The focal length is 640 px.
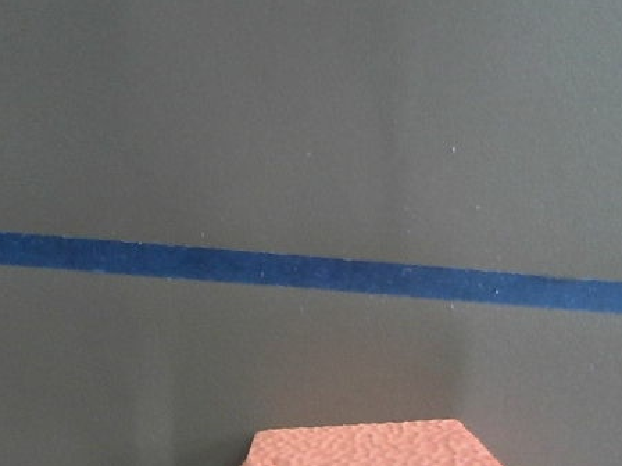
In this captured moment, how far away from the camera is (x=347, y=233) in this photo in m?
0.188

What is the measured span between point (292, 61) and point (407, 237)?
0.062 m

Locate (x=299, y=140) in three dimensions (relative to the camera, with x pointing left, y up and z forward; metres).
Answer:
(0.003, 0.027, 0.190)

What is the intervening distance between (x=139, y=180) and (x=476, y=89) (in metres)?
0.103

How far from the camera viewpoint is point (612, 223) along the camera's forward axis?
18.9 centimetres

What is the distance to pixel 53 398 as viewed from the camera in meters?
0.186

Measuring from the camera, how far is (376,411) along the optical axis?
185mm

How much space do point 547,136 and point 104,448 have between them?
15.8 centimetres

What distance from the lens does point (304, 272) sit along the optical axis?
0.188 m

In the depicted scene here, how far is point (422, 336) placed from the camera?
186mm

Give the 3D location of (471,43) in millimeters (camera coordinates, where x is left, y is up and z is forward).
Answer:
(-48, 56, 192)

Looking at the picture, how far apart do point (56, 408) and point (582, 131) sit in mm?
174

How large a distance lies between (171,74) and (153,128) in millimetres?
17

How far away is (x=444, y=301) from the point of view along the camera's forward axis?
0.612 ft

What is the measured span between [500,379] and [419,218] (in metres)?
0.052

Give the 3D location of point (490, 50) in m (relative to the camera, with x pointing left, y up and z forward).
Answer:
(-0.054, 0.054, 0.191)

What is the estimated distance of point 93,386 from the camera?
7.33 inches

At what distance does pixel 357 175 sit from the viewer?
189mm
